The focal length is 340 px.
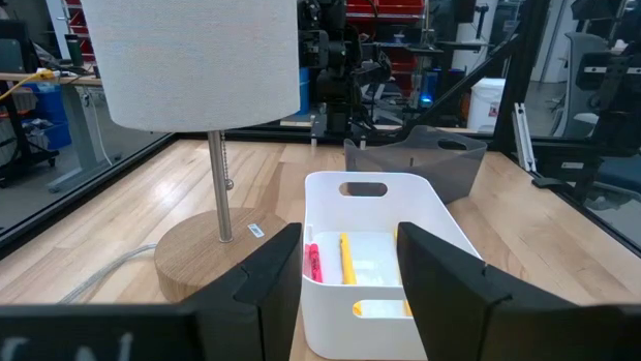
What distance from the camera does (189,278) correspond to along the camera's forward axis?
11.77 inches

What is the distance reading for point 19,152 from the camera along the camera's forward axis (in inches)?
99.34

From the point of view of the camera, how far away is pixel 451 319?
72 mm

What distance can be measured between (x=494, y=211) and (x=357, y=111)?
36.9 centimetres

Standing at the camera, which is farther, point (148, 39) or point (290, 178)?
point (290, 178)

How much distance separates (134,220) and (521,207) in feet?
1.819

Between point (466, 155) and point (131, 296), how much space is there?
1.443 ft

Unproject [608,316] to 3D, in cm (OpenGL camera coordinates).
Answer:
(3.3, -1.5, -3.7)

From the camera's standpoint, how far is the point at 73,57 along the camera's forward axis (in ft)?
7.763

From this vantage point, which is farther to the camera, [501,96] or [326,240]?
[501,96]

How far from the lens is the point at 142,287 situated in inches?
13.01

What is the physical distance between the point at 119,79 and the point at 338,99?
532mm

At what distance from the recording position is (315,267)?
1.166ft

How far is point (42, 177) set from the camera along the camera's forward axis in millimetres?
2532

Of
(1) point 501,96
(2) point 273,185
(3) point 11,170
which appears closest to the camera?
(2) point 273,185

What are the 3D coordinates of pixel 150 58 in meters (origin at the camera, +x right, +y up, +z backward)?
(-0.106, 0.076, -0.208)

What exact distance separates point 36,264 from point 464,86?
0.765 metres

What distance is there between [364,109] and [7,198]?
8.748 feet

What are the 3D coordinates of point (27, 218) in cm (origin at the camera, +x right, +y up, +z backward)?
(-36.5, -4.8, -41.4)

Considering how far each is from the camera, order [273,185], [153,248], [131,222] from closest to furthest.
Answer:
[153,248]
[131,222]
[273,185]

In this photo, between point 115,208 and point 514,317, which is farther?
point 115,208

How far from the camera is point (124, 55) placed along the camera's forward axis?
0.210 meters

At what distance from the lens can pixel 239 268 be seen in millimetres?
73
